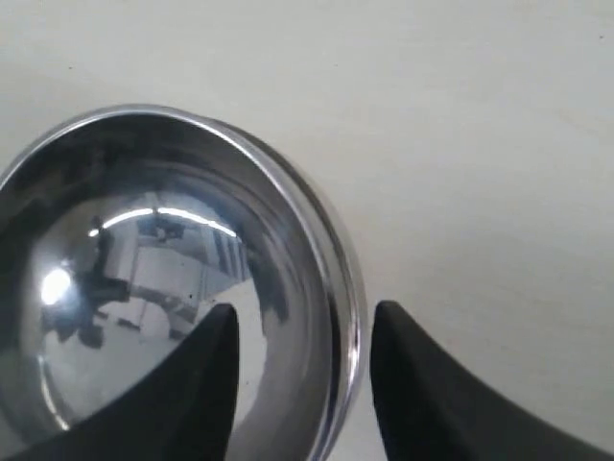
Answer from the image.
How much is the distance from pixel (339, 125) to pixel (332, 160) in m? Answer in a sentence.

distance from pixel (339, 125) to pixel (332, 160) is roughly 0.016 metres

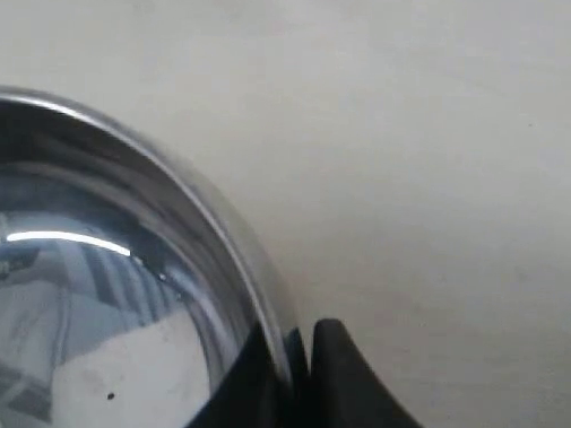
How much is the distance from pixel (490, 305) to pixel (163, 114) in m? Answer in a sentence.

distance from pixel (490, 305) to pixel (163, 114) is roughly 0.110 metres

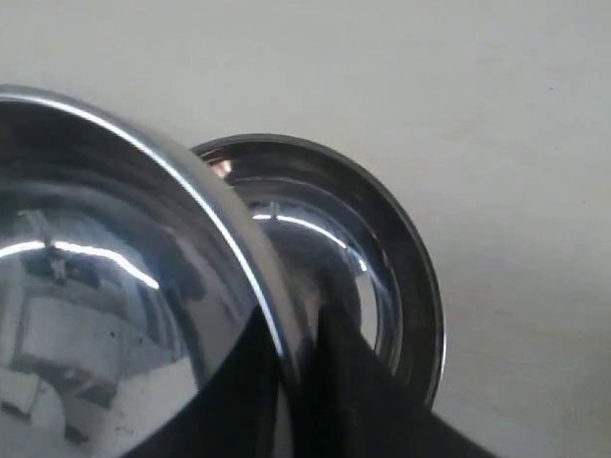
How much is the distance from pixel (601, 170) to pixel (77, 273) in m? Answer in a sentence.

distance from pixel (601, 170) to pixel (77, 273) is roughly 0.207 metres

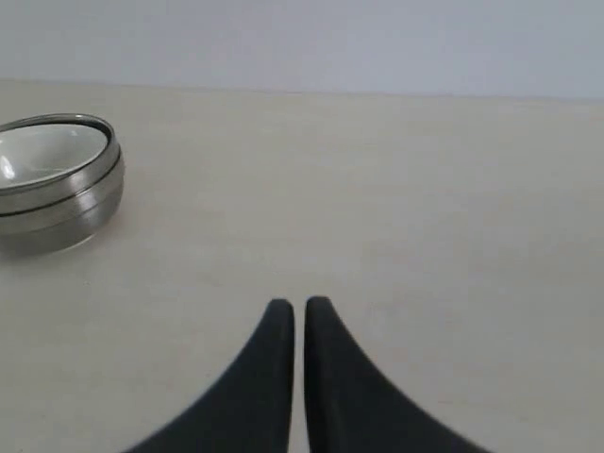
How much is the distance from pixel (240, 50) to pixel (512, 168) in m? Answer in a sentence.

distance from pixel (240, 50) to pixel (512, 168) is roughly 0.398 metres

